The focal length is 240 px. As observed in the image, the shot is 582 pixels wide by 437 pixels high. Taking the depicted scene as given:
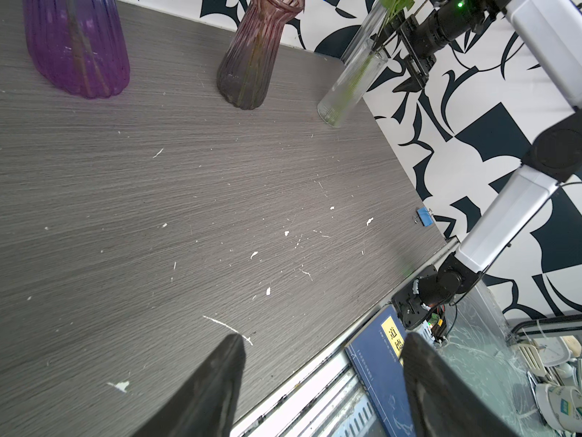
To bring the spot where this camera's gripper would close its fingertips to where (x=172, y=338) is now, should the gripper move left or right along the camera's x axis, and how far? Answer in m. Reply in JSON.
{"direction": "left", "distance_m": 0.154}

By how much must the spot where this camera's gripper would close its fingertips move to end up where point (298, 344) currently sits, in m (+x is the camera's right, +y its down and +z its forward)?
(0.002, 0.136, 0.291)

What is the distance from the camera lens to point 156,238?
361 millimetres

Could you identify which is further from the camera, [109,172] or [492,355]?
[492,355]

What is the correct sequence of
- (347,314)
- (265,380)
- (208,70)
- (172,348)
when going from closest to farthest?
(172,348)
(265,380)
(347,314)
(208,70)

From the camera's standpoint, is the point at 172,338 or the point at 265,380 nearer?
the point at 172,338

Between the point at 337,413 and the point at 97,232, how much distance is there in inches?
15.93

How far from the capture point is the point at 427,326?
0.522 m

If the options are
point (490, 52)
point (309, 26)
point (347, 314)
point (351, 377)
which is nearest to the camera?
point (351, 377)

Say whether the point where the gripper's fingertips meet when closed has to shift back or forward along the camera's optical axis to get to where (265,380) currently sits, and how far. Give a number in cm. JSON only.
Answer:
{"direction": "forward", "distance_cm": 25.1}

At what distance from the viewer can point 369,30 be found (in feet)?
2.691

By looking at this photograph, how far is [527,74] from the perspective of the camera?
53.0 cm

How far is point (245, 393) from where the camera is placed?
33.1 cm

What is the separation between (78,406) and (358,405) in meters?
0.352

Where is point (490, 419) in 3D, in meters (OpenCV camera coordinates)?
(0.047, 0.045, 0.054)

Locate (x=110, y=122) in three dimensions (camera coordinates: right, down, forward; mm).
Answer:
(-269, -137, 399)

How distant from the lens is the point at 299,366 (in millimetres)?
373

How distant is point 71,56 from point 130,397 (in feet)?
1.301

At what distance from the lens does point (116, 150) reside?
38.6 cm

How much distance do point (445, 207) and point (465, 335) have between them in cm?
37.1

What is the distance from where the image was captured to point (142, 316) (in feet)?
1.045

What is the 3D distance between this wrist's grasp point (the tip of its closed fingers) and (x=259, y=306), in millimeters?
304

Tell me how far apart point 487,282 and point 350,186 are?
55.1 centimetres

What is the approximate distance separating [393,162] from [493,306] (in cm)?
51.4

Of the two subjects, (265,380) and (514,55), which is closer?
(265,380)

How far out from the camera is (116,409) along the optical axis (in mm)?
278

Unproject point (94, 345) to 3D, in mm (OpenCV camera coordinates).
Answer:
(-207, 126, 291)
